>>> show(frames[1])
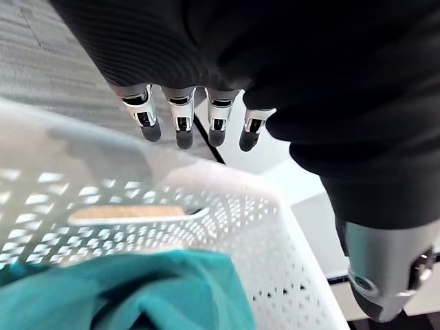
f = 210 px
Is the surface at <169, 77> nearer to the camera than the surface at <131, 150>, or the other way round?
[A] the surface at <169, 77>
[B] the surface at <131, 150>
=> [A] the surface at <169, 77>
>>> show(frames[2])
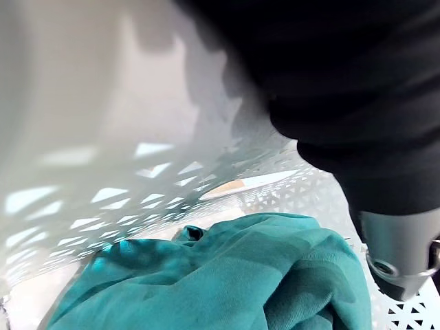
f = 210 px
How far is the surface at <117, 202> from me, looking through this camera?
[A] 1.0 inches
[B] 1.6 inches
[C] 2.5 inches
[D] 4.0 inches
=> [D] 4.0 inches
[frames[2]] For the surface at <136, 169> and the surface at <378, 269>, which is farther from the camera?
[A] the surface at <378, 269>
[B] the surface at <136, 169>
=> [A] the surface at <378, 269>
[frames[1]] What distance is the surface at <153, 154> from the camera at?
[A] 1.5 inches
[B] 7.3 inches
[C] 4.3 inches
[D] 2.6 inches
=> [C] 4.3 inches
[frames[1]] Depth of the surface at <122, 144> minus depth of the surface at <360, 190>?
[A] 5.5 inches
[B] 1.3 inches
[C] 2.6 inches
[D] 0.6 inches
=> [B] 1.3 inches
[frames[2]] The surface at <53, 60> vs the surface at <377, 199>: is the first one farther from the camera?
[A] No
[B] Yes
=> [A] No
